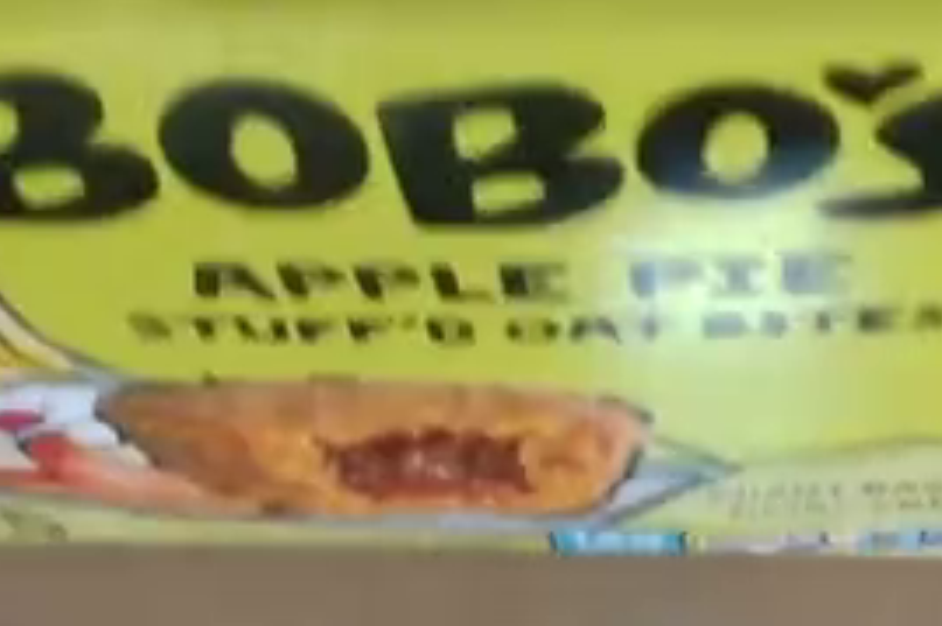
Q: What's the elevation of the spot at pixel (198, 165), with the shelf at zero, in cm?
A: 13.0
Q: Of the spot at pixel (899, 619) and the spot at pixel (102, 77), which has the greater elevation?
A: spot at pixel (102, 77)
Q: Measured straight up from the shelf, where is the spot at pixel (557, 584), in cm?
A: 0.0
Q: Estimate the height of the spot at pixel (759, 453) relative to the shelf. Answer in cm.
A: 5.1
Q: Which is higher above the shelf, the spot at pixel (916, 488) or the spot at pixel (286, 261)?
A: spot at pixel (286, 261)
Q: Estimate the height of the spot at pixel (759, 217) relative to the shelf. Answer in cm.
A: 11.9
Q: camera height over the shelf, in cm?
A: 30.6
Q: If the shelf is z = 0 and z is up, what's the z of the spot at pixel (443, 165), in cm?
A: 13.0
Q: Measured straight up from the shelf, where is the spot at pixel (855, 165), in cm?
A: 12.8
